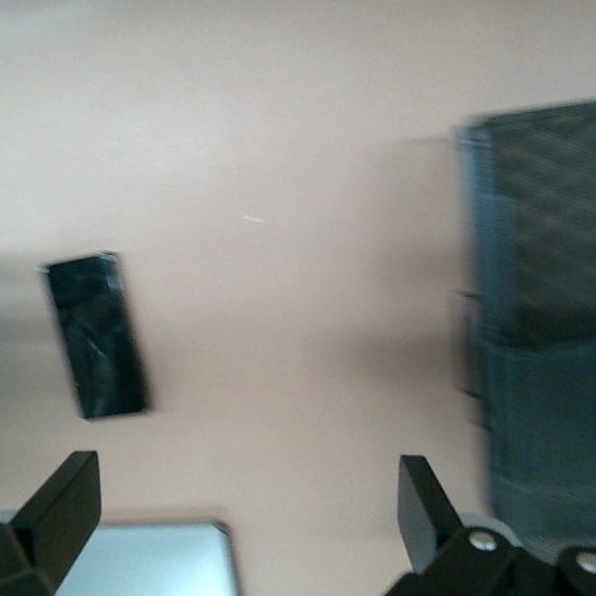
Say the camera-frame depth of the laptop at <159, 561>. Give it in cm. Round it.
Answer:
52 cm
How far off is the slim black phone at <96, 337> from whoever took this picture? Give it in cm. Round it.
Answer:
48 cm
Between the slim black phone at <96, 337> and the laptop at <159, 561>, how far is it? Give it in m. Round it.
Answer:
0.24 m
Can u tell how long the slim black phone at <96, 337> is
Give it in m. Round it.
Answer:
0.16 m
